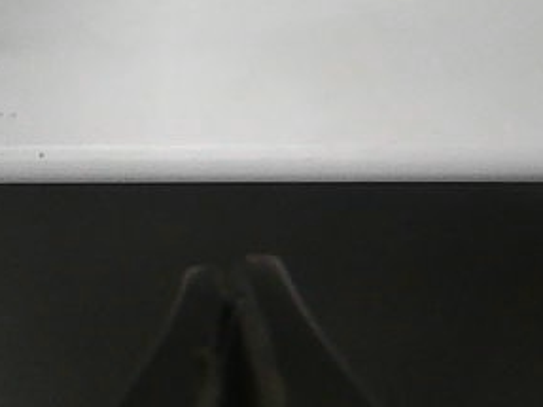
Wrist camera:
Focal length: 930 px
Q1. is the surface at (210, 74) behind the surface at (405, 313) depth-wise
A1. no

Q2. Say which is more distant from the camera: the surface at (318, 239) or the surface at (122, 48).
A2. the surface at (318, 239)

Q3. How far is the surface at (318, 214) from where the picture was taken in inches?
A3. 37.1 inches

Q4. In terms of distance from the camera, does the surface at (347, 171) exceed the surface at (38, 373)?
A4. no

Q5. The surface at (405, 313) from the surface at (210, 74), distance in inches?
A5. 25.3 inches

Q6. how far between the surface at (347, 171) and the surface at (318, 239)
Use inches.
A6. 22.7 inches

